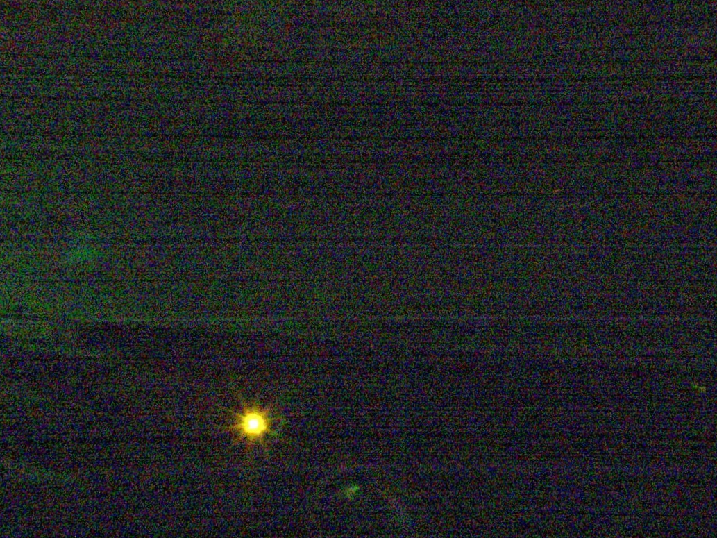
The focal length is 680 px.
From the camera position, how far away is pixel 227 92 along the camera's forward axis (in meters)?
2.63

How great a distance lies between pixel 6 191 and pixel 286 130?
6.74 feet

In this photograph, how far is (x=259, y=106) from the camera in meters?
2.54

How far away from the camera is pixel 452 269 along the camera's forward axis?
202 cm

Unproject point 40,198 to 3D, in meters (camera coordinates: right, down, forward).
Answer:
(-1.48, -0.33, 3.45)

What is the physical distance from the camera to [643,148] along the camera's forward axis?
164cm

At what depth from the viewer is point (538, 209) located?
6.07 feet

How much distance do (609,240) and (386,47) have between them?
938 mm

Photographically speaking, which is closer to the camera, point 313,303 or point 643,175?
point 643,175

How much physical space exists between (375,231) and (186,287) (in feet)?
3.10

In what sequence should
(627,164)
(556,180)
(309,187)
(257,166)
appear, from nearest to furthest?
(627,164) < (556,180) < (309,187) < (257,166)

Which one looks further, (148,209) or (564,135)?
(148,209)

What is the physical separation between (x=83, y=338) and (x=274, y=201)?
4.91 feet

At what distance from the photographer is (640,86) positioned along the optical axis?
1.67 meters

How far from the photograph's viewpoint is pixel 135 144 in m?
3.00

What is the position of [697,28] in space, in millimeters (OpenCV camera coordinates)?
(830, -568, 1566)

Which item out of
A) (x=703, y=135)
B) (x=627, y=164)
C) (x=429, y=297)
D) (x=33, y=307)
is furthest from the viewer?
(x=33, y=307)

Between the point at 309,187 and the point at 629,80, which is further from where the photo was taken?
the point at 309,187

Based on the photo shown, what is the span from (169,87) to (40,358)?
185 centimetres

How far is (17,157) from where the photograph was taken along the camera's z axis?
359cm

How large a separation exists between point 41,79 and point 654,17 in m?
2.88

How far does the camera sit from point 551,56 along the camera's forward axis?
5.94ft

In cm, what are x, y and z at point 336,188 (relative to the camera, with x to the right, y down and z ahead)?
(-6, -24, 213)
